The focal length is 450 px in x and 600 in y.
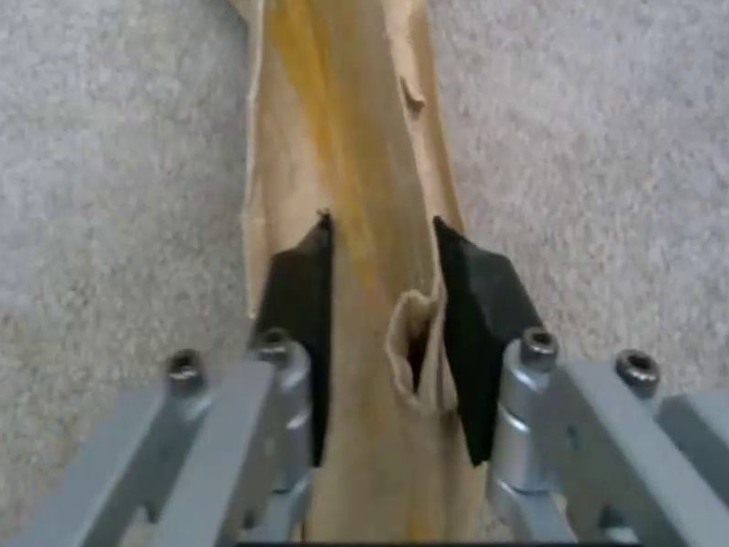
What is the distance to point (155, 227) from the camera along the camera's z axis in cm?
14.5

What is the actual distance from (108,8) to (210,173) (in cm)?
5.7

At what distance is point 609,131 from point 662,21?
0.05 meters

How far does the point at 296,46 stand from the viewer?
0.13m

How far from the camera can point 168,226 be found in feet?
0.48

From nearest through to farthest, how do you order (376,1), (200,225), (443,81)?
1. (376,1)
2. (200,225)
3. (443,81)

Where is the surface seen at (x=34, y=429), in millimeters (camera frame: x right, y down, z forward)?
(-98, 35, 129)

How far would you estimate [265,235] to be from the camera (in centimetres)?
13.6

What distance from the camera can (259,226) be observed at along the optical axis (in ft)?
0.44

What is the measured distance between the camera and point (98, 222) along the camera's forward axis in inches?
5.55

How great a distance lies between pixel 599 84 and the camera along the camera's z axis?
19.2cm

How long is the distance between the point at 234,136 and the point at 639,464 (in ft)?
0.45

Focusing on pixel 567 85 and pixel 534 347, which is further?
pixel 567 85

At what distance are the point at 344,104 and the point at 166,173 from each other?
6.4cm

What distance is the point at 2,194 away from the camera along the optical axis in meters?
0.14

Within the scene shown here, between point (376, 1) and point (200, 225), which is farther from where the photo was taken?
point (200, 225)

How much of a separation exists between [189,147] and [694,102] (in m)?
0.21

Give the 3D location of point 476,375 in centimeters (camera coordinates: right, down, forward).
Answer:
(2.5, 1.7, 10.0)

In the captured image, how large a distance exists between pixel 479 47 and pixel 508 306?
0.373 feet

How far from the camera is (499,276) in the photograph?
0.346 feet

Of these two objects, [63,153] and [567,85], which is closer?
[63,153]

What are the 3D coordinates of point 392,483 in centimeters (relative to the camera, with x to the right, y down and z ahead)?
(0.8, 4.6, 13.4)

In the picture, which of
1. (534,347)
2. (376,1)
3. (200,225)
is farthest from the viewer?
(200,225)
